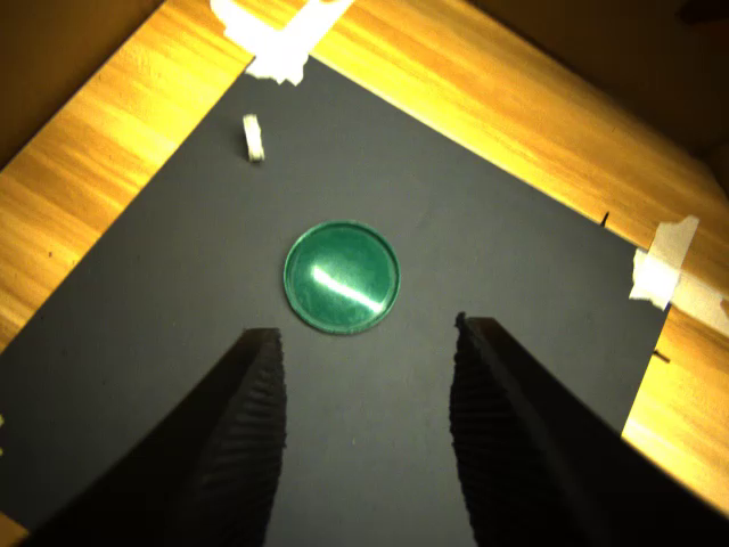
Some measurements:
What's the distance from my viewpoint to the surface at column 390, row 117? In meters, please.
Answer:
It's 0.430 m away.
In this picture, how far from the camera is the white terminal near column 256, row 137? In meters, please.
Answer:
The camera is 0.393 m from the white terminal near column 256, row 137.
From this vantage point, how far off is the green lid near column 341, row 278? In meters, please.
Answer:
It's roughly 0.396 m from the lens.
